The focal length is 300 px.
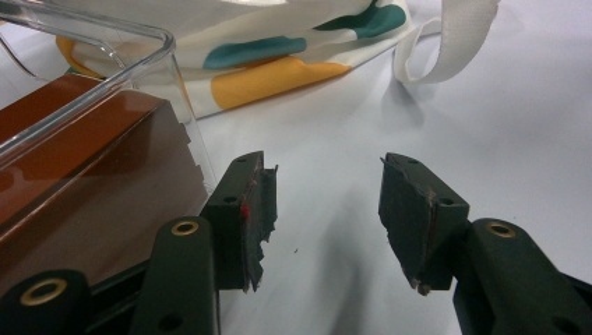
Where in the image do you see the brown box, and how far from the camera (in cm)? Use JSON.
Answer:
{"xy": [84, 182], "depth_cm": 8.1}

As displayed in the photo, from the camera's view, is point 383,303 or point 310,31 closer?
point 383,303

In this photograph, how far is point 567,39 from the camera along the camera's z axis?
240 millimetres

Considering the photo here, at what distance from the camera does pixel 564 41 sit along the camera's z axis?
239mm

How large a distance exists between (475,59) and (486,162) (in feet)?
0.353

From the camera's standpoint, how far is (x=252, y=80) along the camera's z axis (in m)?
0.181

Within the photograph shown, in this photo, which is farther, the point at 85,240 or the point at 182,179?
the point at 182,179

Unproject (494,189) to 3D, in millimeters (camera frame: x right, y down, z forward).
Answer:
(96, 10, 146)

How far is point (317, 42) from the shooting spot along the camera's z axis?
198 millimetres

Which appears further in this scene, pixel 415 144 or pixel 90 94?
pixel 415 144

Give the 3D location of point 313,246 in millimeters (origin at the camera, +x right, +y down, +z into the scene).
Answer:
(7, 33, 129)

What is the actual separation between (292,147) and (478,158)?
3.88 inches

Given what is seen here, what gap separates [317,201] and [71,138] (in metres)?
0.097

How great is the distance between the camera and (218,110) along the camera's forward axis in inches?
7.29

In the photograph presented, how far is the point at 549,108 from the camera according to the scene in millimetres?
185

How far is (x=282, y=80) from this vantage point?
0.186 m

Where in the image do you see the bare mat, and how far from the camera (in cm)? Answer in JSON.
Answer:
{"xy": [531, 105], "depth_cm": 18.7}

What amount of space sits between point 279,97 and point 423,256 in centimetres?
14.8

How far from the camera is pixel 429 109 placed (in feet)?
0.614
